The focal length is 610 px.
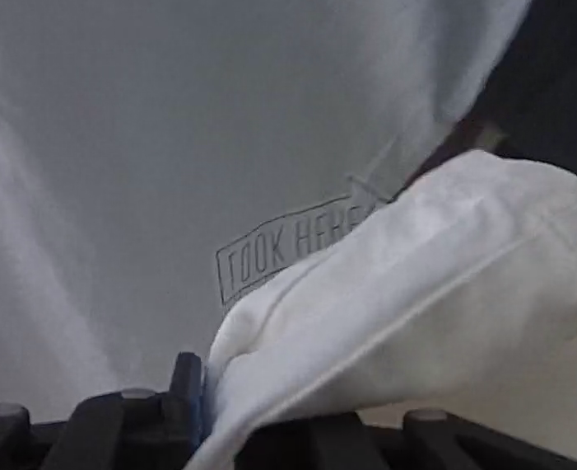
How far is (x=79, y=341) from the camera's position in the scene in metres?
0.363

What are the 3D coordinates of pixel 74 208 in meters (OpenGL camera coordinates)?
(-0.120, 0.015, -0.331)

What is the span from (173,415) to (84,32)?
25.4cm

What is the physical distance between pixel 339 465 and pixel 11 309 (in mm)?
313

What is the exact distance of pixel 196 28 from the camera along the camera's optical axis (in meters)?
0.315

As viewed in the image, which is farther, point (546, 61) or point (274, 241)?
point (274, 241)

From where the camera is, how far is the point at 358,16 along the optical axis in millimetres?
329

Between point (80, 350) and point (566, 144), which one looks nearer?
point (566, 144)

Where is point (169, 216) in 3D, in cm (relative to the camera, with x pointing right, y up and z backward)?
(-6.9, 1.1, -35.7)

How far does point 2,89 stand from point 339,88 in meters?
0.186

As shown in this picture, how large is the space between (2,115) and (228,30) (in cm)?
13.0

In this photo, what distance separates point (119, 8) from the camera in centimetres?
29.8

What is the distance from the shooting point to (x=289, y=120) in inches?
13.77

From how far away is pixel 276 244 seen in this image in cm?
38.4

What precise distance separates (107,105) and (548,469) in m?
0.294

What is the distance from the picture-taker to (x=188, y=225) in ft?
1.191

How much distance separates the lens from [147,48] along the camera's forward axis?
12.28 inches

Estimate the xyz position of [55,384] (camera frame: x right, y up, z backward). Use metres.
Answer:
(-0.147, -0.097, -0.367)

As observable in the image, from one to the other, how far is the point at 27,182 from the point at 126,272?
8.1 cm

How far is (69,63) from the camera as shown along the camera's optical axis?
0.299 m
